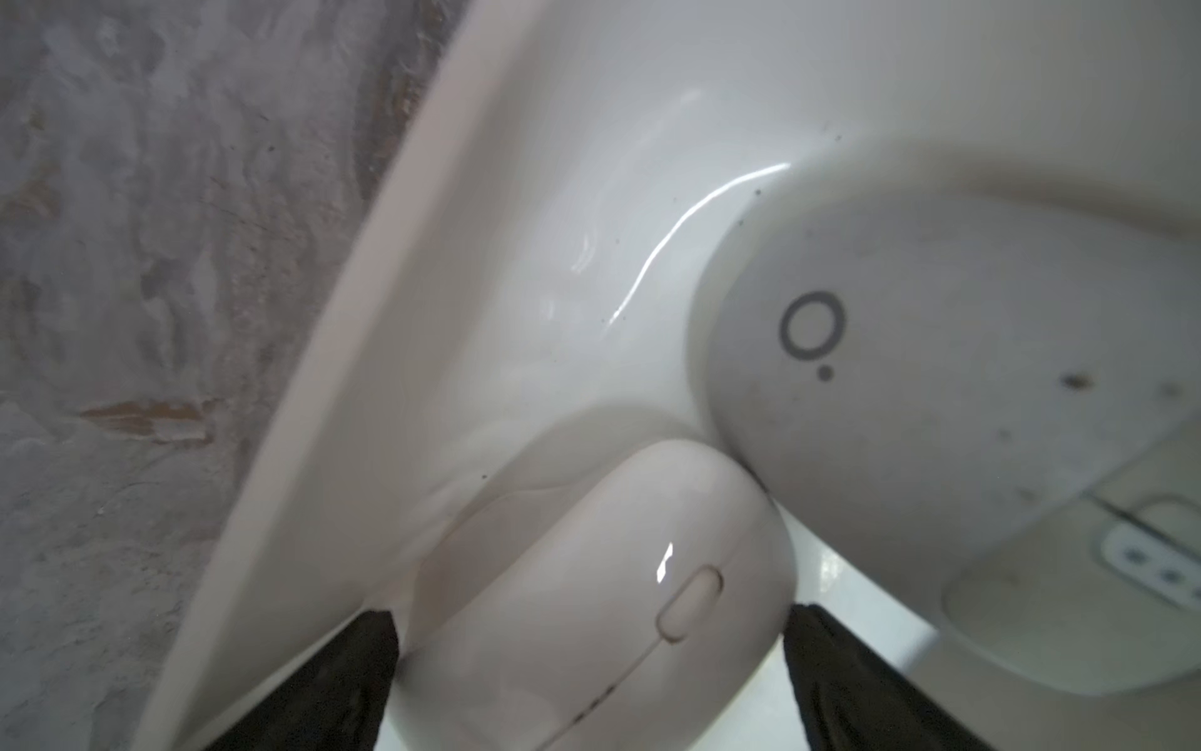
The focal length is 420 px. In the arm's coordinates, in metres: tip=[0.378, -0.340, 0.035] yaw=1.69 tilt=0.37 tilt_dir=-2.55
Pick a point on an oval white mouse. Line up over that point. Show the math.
Oval white mouse: at (660, 536)
Spot straight below the gripper: (590, 622)
Offset right in the image ≈ 0.016 m
Offset up in the image ≈ 0.020 m
Image right, in the arm's axes = (cos(yaw), sin(yaw)) = (cos(1.69), sin(1.69)) = (-0.119, 0.993)
Image up, in the arm's axes = (-sin(yaw), cos(yaw)) = (-0.993, -0.119)
Move = offset right · image right + offset up · image up = 0.016 · (-0.119, 0.993) + 0.020 · (-0.993, -0.119) = (-0.022, 0.014) m
Goal = tip + move = (0.378, -0.340) + (-0.022, 0.014) = (0.356, -0.326) m
Distance to move = √((-0.022)² + 0.014²) = 0.026 m
Lined up to begin with (within 0.02 m)? 0.026 ≥ 0.02, so no
